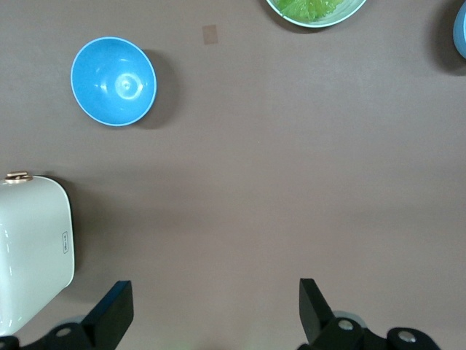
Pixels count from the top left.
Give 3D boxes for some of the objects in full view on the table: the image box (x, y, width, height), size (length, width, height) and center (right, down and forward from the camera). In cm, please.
blue bowl: [71, 37, 86, 89], [12.9, 12.6, 5.5], [-18.9, -14.9, 46.6] cm

